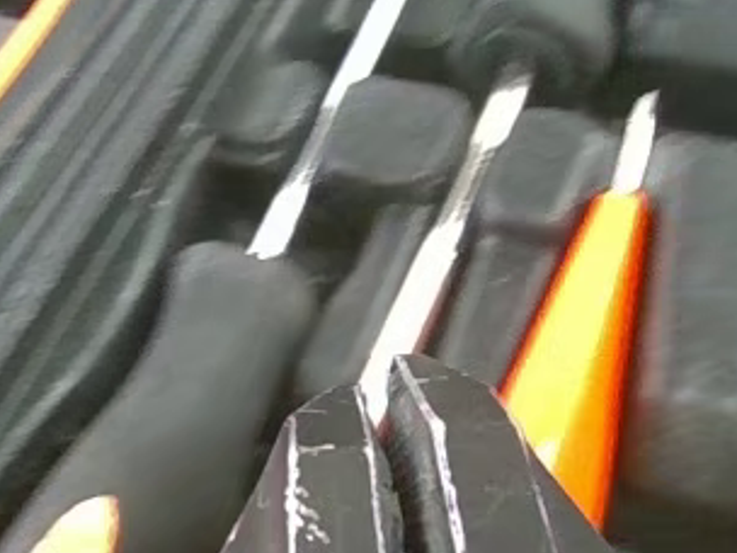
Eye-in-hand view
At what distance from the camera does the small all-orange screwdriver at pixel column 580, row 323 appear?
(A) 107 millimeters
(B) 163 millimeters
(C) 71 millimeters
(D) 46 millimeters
A
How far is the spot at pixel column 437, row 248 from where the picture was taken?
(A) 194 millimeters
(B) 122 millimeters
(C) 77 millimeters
B
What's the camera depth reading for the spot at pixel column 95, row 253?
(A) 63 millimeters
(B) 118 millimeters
B
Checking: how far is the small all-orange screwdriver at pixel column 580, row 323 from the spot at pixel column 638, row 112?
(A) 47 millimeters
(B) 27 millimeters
A
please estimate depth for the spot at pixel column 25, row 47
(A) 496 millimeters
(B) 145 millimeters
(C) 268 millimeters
B
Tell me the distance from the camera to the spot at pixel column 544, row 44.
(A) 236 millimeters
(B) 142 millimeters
B
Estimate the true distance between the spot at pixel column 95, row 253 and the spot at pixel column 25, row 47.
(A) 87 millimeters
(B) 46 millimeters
B
